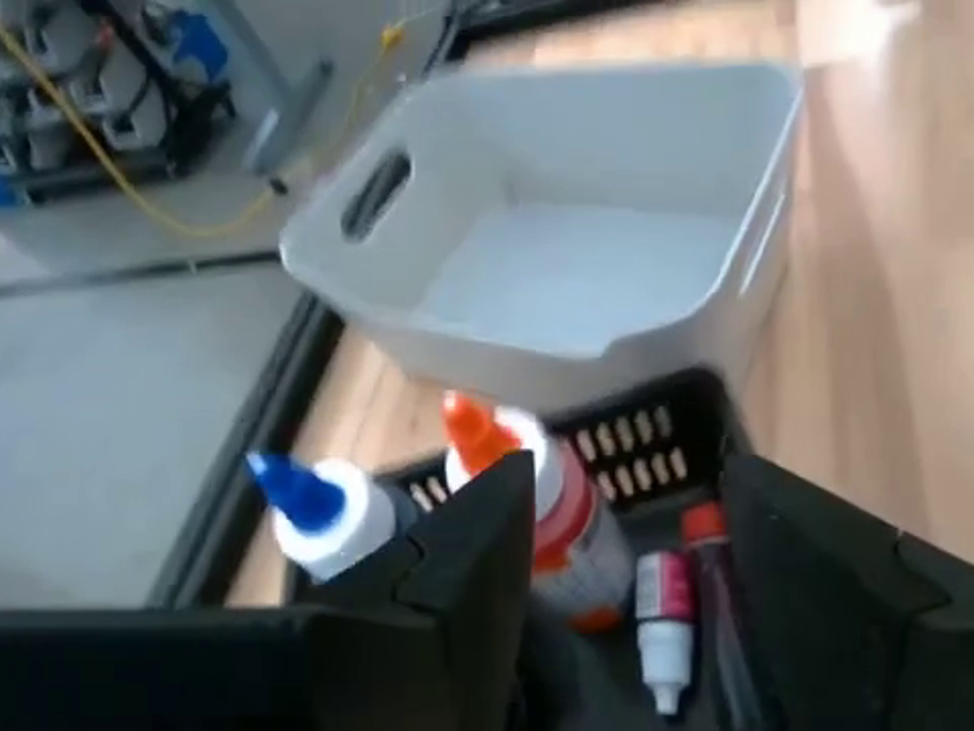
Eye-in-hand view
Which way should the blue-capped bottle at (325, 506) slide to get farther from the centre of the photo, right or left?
left
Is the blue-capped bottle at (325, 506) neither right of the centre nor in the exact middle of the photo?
yes
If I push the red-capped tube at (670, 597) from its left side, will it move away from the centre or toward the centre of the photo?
away from the centre
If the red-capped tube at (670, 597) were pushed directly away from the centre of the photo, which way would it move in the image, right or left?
right
